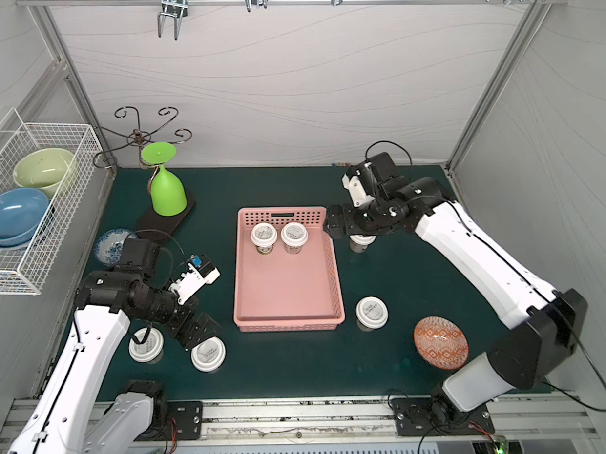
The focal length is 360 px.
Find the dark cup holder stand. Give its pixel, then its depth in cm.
(137, 137), 85.1 cm
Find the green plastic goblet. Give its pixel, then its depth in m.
(168, 195), 0.854 m
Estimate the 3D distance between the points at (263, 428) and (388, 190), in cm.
55.7
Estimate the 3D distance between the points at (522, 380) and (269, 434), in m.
0.501
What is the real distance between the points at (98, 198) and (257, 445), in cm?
87.3
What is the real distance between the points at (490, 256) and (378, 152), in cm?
24.0
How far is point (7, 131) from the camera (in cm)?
75.0
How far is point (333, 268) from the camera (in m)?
0.899
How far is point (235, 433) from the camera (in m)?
0.738
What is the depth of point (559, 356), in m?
0.467
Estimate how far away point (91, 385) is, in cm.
44.1
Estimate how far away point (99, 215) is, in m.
1.158
